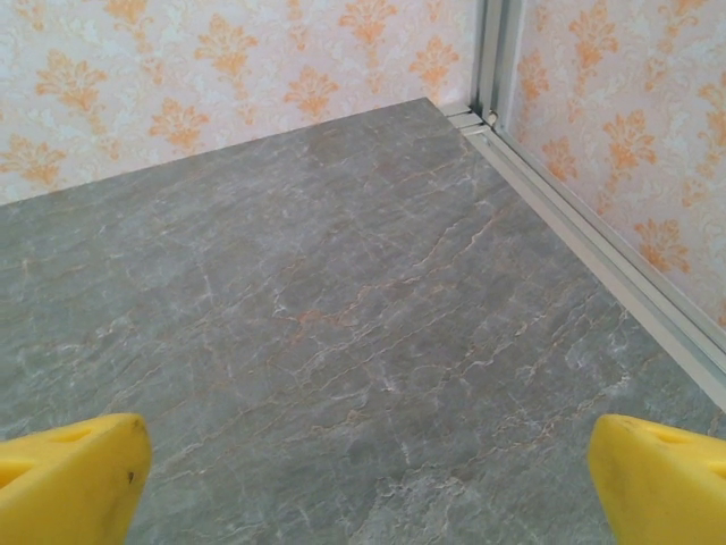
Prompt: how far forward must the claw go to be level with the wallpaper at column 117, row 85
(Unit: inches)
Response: 14.9

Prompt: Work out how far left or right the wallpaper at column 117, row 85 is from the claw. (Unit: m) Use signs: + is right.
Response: -0.236

